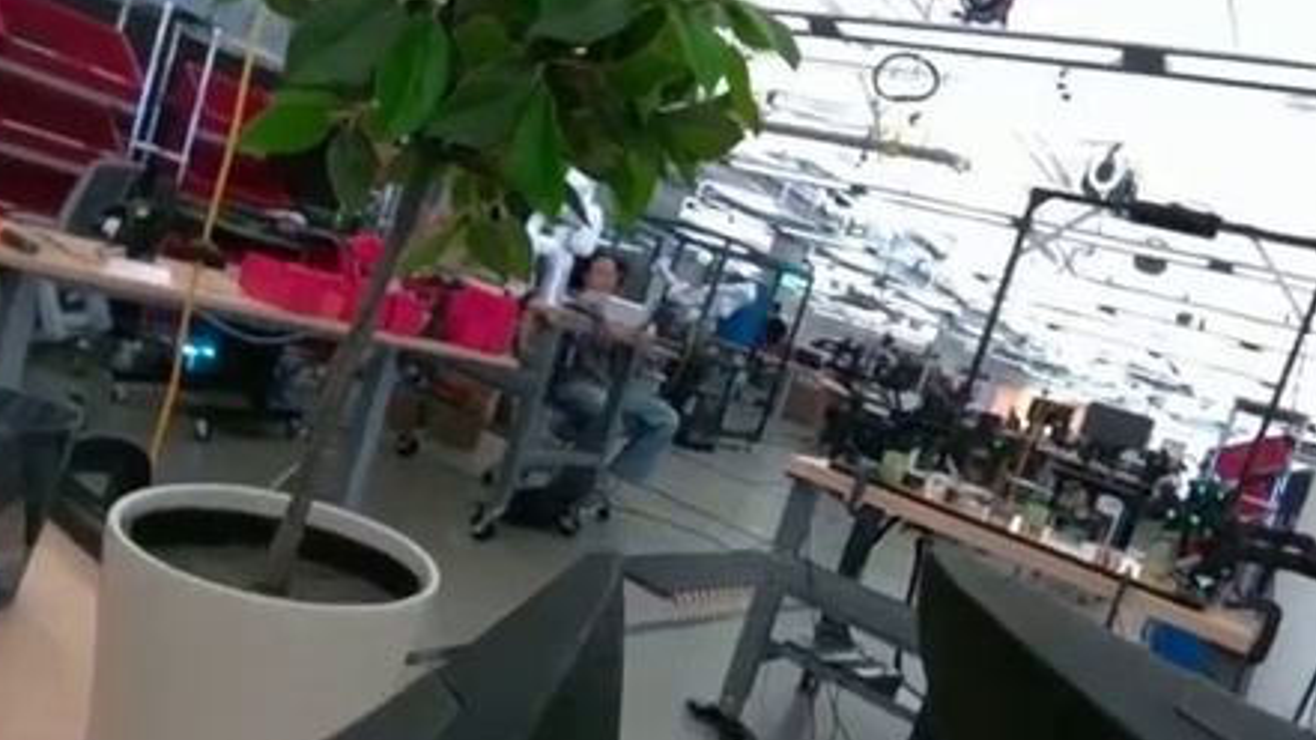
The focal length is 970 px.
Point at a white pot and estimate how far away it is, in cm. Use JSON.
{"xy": [237, 672], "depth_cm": 34.4}
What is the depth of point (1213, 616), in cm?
214.2
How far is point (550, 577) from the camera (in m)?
3.610
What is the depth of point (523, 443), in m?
3.824
